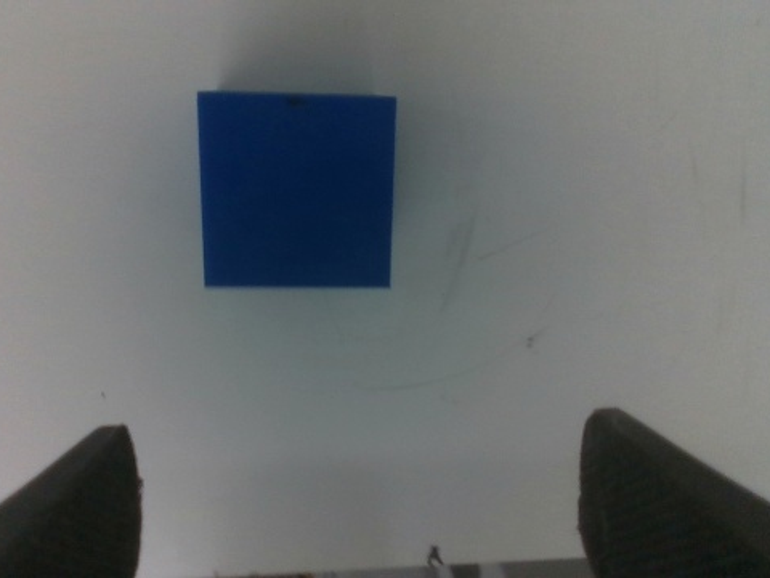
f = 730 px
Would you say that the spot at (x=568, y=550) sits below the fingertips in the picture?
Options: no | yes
yes
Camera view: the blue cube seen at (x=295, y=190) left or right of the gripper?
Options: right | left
left
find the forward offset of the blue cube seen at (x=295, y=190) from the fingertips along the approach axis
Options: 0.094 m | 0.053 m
0.094 m
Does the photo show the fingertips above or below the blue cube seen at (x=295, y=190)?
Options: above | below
below
